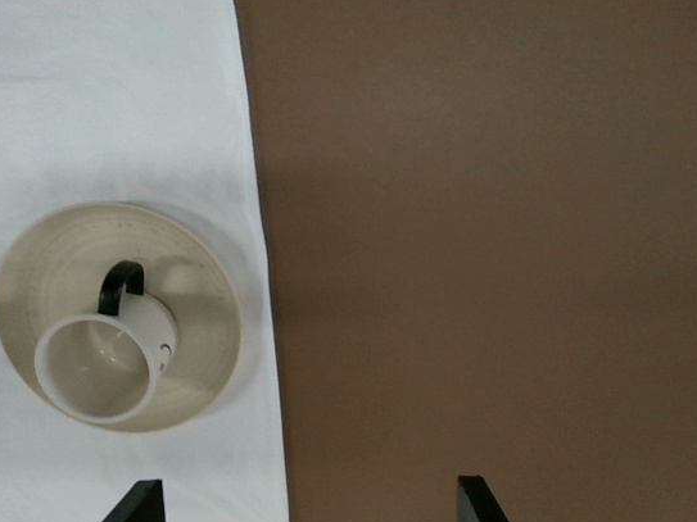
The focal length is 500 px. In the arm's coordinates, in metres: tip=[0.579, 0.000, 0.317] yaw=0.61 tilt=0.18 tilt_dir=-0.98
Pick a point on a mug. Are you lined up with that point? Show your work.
Mug: pixel (90, 368)
Going straight down, the gripper lands at: (330, 269)
Offset right in the image ≈ -0.231 m
Offset up in the image ≈ -0.090 m
Image right, in the arm's axes = (cos(yaw), sin(yaw)) = (cos(0.61), sin(0.61)) = (0.820, 0.573)
Image up, in the arm's axes = (-sin(yaw), cos(yaw)) = (-0.573, 0.820)
Move = offset right × image right + offset up × image up = -0.231 × (0.820, 0.573) + (-0.090) × (-0.573, 0.820) = (-0.138, -0.206) m
Goal = tip + move = (0.579, 0.000) + (-0.138, -0.206) = (0.441, -0.206) m
Length of the move = √((-0.138)² + (-0.206)²) = 0.248 m
Lined up (within 0.02 m)? 0.248 ≥ 0.02, so no
